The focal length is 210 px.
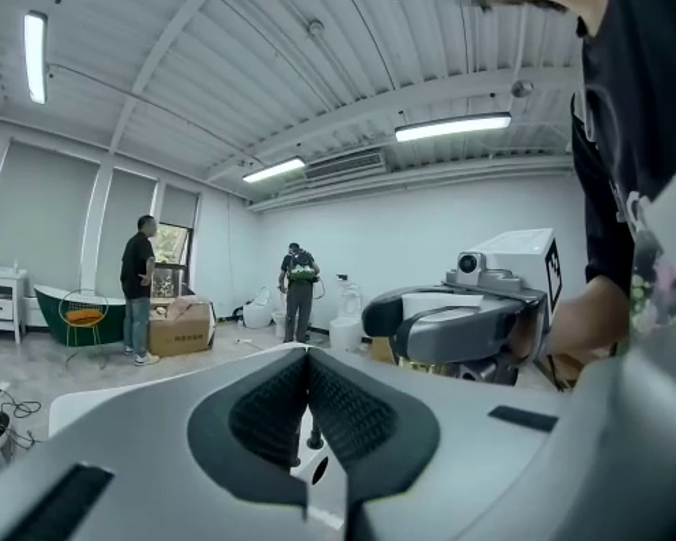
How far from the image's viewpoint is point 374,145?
2.61 m

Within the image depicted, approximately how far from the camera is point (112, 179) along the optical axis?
204.9 cm

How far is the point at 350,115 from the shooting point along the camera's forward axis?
2.02 metres

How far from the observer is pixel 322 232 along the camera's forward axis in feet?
14.07

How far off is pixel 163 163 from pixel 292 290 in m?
3.30

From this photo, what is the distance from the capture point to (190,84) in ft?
4.39

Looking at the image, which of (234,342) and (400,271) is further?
(400,271)

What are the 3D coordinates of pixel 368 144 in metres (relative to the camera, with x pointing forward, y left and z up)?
(2.671, -0.489, 1.804)

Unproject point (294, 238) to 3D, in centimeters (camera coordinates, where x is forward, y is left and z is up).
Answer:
(458.7, 99.1, 73.0)

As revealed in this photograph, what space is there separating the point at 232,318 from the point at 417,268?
13.455 feet

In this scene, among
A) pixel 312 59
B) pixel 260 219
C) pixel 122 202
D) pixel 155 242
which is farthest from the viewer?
pixel 260 219

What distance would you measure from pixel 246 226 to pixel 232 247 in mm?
698

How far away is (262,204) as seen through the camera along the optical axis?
442.4cm

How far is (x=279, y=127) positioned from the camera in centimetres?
238.0

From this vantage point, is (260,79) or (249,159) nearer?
(260,79)

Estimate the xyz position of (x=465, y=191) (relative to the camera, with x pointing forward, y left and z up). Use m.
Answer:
(3.203, -2.223, 1.272)

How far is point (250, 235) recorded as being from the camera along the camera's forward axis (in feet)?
16.09

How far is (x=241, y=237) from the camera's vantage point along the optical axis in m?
4.67

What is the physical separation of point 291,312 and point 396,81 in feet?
11.00

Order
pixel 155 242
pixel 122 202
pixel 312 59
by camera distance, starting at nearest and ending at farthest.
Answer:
pixel 312 59, pixel 122 202, pixel 155 242

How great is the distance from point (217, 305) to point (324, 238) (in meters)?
2.86

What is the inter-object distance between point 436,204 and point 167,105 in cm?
437.2

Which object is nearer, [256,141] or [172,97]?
[172,97]
